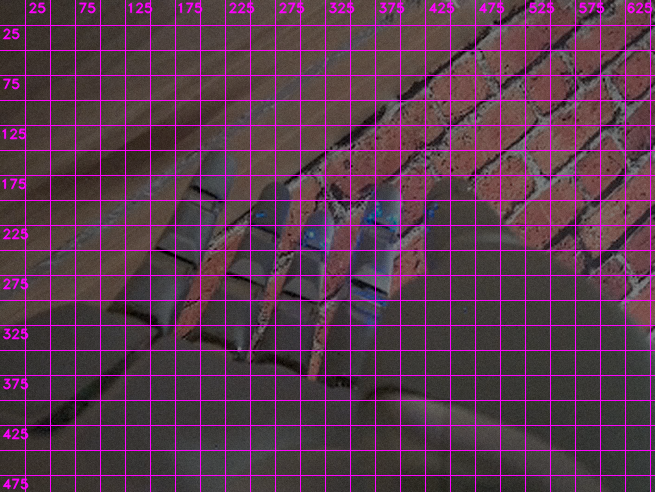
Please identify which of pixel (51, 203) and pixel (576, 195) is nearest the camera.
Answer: Of pixel (51, 203) and pixel (576, 195), the camera is closer to pixel (51, 203).
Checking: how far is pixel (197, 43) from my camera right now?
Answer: The distance between the camera and pixel (197, 43) comes out to 139 mm.
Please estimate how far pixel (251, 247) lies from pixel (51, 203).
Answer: The vector from pixel (251, 247) to pixel (51, 203) has a length of 83 mm.
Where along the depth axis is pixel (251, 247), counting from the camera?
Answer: The distance between the camera and pixel (251, 247) comes out to 144 mm.
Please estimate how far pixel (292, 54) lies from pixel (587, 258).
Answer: The straight-line distance between pixel (292, 54) and pixel (587, 258) is 583 mm.
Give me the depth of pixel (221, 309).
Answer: Measured from the camera, pixel (221, 309) is 120 mm away.
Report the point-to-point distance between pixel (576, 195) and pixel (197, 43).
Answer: The Euclidean distance from pixel (576, 195) to pixel (197, 43) measures 633 mm.
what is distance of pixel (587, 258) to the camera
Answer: The camera is separated from pixel (587, 258) by 617 mm.
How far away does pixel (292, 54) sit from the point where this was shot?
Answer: The distance between the camera and pixel (292, 54) comes out to 203 mm.
